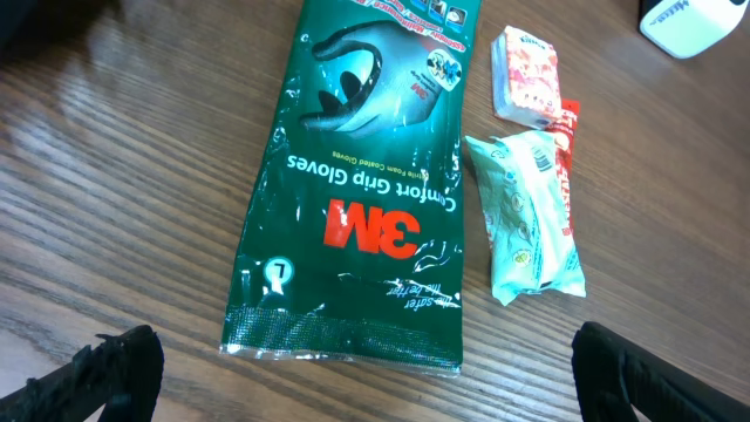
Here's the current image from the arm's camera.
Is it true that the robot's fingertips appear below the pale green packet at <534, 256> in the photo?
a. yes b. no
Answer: a
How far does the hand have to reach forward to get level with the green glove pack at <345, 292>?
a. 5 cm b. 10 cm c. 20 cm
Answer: b
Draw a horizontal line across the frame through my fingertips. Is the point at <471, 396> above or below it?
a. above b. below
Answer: b
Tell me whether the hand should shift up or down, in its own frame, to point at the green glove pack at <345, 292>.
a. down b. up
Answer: a
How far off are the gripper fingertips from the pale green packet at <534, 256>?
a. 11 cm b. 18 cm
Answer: b
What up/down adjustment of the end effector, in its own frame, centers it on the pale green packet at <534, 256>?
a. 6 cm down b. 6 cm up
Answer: a
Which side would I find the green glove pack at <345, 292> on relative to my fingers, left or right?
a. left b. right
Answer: a
